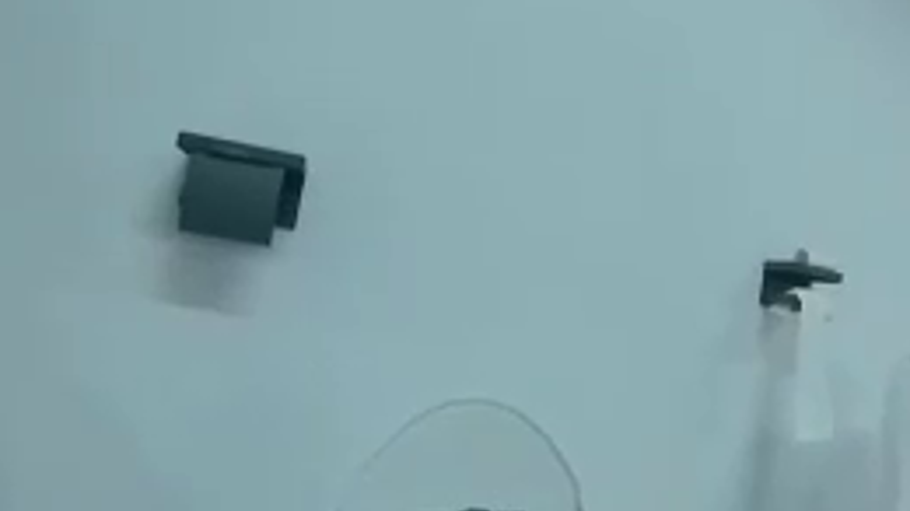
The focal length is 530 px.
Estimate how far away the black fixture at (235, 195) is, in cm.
71.4
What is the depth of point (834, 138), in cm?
116.5
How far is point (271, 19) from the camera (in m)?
0.771
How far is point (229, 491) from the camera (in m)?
0.753
